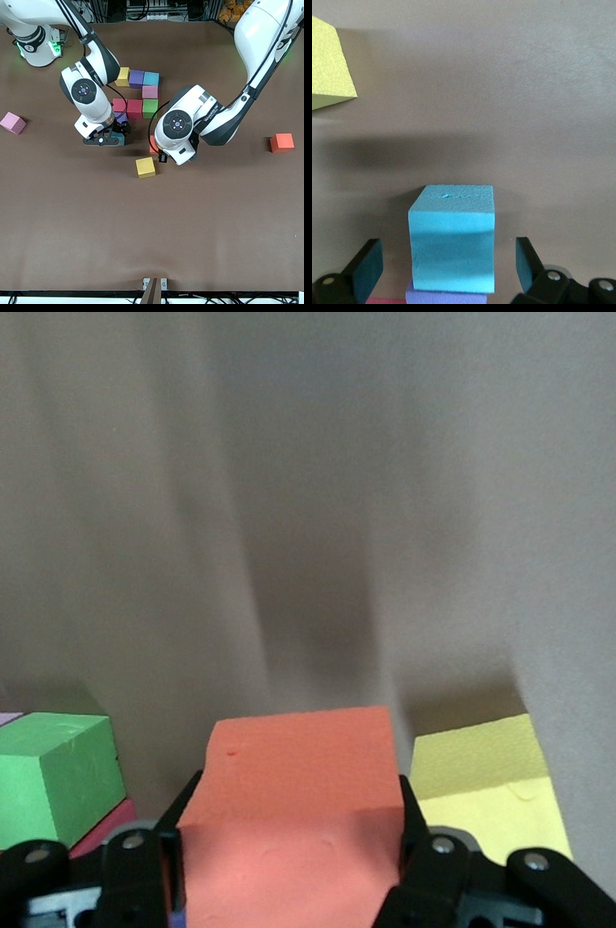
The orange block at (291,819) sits 122 millimeters from the camera.
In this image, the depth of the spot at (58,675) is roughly 320 millimeters.
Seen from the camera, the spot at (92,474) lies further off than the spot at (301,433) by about 37 millimeters.
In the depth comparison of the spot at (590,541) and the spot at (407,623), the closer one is the spot at (590,541).
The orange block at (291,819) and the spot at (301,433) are 182 millimeters apart.
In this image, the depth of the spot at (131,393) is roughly 259 millimeters.
